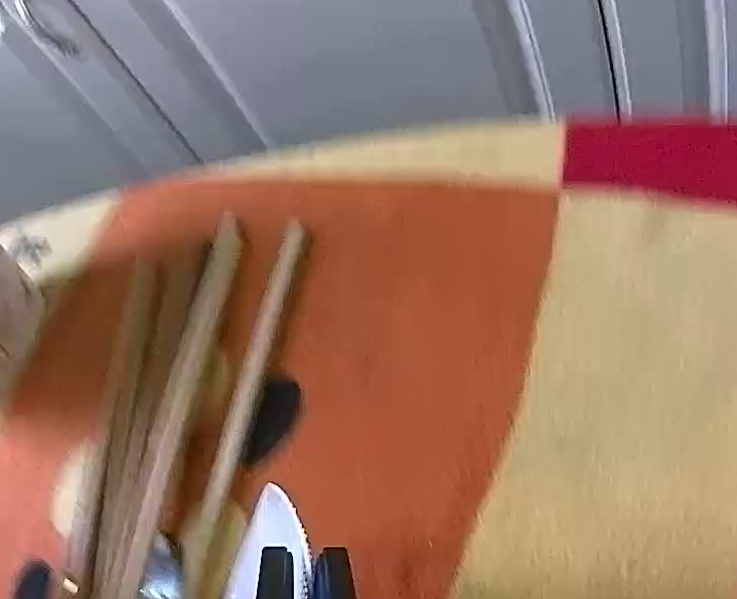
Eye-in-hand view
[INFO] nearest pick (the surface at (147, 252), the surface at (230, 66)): the surface at (147, 252)
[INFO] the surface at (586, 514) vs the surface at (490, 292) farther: the surface at (490, 292)
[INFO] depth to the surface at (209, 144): 65.1 cm
